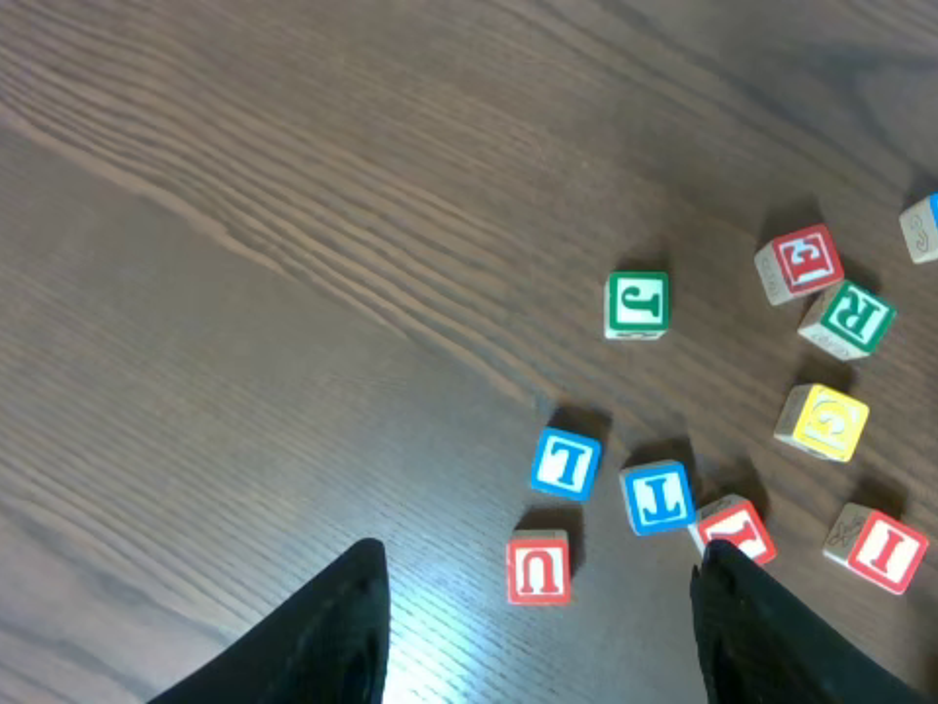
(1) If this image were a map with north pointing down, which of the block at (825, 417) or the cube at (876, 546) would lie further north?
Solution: the cube
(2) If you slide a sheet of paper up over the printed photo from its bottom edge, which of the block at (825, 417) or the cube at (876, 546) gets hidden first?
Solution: the cube
